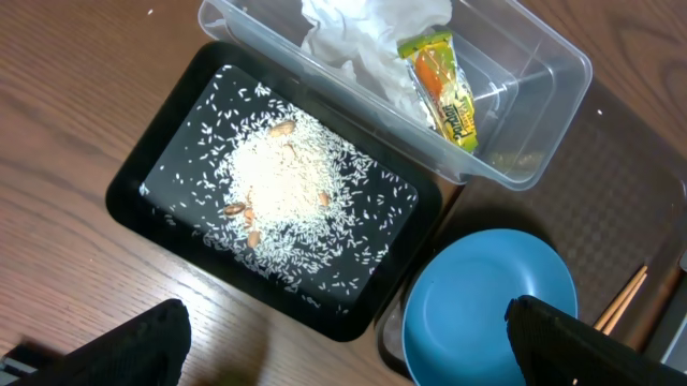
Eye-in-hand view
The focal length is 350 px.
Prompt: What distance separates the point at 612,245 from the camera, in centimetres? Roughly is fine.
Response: 44 cm.

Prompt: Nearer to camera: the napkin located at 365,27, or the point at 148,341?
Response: The point at 148,341.

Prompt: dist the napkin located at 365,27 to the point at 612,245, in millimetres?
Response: 405 mm.

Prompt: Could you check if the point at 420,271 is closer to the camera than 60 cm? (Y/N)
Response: Y.

